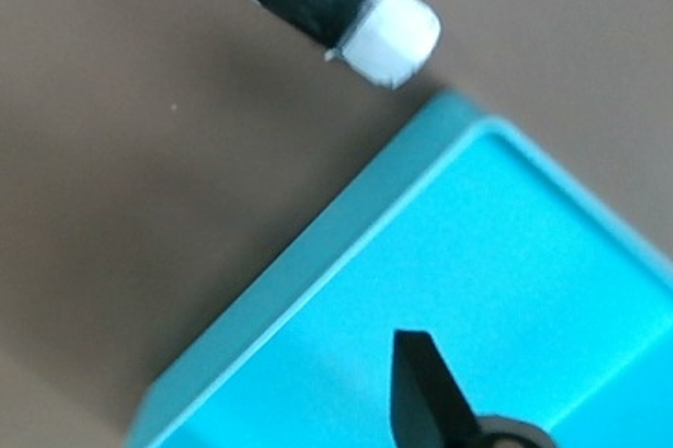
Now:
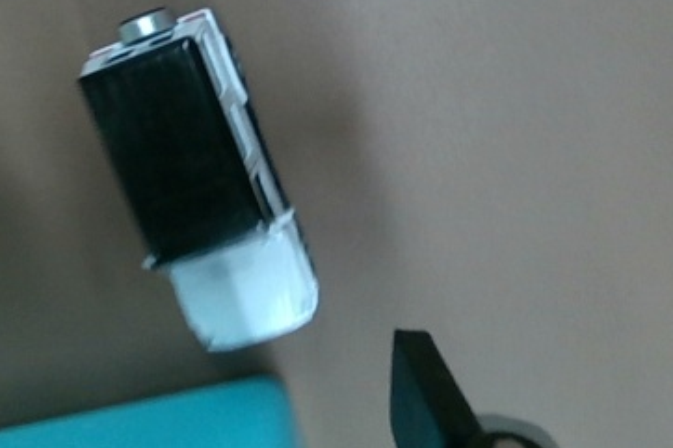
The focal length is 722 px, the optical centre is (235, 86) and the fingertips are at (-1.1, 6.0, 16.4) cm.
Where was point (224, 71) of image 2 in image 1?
out of view
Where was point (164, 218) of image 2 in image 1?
[318, 22]
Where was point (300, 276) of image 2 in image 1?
[416, 8]
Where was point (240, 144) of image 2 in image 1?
out of view
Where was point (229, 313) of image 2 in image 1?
[392, 57]
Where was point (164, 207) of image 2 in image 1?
[314, 16]
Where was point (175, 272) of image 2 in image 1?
[345, 52]
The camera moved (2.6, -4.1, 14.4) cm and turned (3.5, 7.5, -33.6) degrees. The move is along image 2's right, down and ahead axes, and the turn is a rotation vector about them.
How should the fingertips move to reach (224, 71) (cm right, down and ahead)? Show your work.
Same point in image 1: out of view, so can't triangulate
Depth by eye ≈ 26.1 cm
Right of the camera = (x - centre x) * depth / focal length = (224 - 235) * 26.1 / 722 = -0.4 cm
Down from the camera = (y - centre y) * depth / focal length = (71 - 86) * 26.1 / 722 = -0.5 cm
Offset = (right, down, depth) - fingertips = (-0.4, -0.5, 26.1) - (-1.1, 6.0, 16.4) = (0.7, -6.5, 9.7) cm
Between the fingers? no
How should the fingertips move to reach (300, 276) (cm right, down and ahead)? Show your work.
Same point in image 1: (416, 8)
Lens distortion: small
Without the rotation = (416, 8) rotated by (-3.5, -7.5, 33.6) degrees = (323, 135)
Shift in y = 135 - 276 = -141 px
Pixels from centre = 135 - 86 = 49 px
Depth = (focal length * move down - pixels from centre * move ahead) / shift = (722 * (-4.1) - 49 * 14.4) / (-141) = (-2960.2 - 705.6) / (-141) = -3665.8 / (-141) = 26.0 cm
Right of the camera = (x - centre x) * depth / focal length = (300 - 235) * 26.0 / 722 = 2.3 cm
Down from the camera = (y - centre y) * depth / focal length = (276 - 86) * 26.0 / 722 = 6.8 cm
Offset = (right, down, depth) - fingertips = (2.3, 6.8, 26.0) - (-1.1, 6.0, 16.4) = (3.4, 0.8, 9.6) cm
Between the fingers? no
